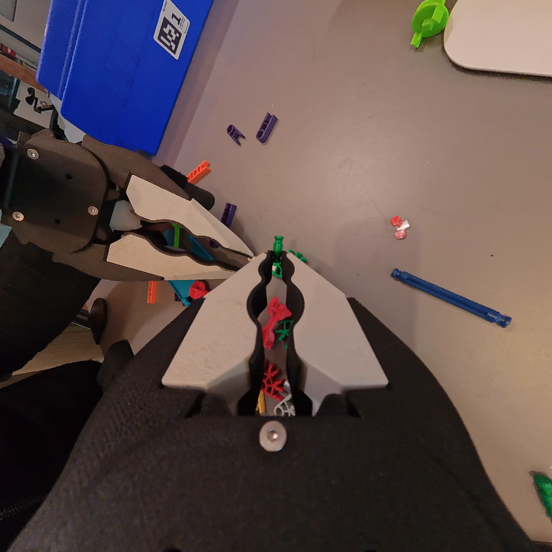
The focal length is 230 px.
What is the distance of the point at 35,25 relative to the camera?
3.76 m

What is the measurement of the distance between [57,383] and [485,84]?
524 mm

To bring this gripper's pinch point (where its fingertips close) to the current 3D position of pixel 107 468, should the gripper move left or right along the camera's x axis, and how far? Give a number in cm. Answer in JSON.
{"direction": "left", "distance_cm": 3.5}

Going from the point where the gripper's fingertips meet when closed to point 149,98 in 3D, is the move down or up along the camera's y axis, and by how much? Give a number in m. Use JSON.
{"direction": "up", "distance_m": 0.204}

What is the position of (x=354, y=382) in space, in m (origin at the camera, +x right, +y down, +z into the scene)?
(0.022, 0.029, 0.064)

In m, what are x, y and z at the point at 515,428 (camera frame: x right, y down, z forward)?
(0.111, 0.071, 0.108)

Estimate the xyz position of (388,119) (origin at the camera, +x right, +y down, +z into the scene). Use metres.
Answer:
(0.073, -0.102, 0.151)

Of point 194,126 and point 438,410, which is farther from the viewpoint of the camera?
point 194,126

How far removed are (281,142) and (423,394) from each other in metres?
0.21

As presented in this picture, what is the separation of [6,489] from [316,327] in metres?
0.34

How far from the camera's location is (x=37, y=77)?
1.122 feet

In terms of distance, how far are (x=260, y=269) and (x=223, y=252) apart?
127mm

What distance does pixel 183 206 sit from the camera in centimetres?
17.1

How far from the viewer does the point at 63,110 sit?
0.784ft

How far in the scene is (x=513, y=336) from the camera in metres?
0.11

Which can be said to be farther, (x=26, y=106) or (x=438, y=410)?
(x=26, y=106)

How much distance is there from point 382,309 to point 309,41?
0.22 metres

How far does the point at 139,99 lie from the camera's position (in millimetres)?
279

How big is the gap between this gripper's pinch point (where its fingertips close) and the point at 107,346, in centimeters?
38.3

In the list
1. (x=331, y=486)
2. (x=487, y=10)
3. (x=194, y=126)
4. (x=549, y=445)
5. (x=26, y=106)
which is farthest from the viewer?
(x=26, y=106)

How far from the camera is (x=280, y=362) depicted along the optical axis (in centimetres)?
18.5

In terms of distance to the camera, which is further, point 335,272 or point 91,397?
point 91,397

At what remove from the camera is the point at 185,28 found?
0.27m

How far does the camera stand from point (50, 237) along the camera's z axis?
15.6 cm

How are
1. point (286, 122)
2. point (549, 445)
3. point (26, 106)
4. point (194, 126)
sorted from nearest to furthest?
point (549, 445) → point (286, 122) → point (194, 126) → point (26, 106)

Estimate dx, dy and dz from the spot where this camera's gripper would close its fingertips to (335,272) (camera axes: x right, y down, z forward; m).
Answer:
(0.042, 0.012, 0.012)

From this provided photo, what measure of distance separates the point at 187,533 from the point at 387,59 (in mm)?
236
